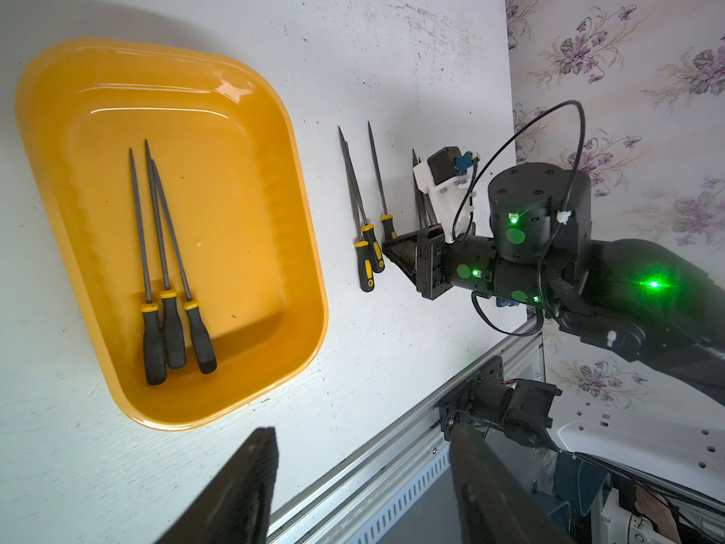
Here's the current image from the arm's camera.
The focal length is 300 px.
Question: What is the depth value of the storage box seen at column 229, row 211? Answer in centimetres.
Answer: roughly 29.4 centimetres

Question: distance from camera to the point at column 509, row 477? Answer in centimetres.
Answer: roughly 7.1 centimetres

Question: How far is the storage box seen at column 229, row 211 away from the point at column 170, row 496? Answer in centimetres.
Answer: roughly 24.6 centimetres

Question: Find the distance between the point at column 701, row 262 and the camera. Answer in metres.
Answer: roughly 0.541 metres

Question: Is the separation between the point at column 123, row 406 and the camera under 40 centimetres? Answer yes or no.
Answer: yes

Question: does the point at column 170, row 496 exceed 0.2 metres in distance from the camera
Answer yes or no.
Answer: yes

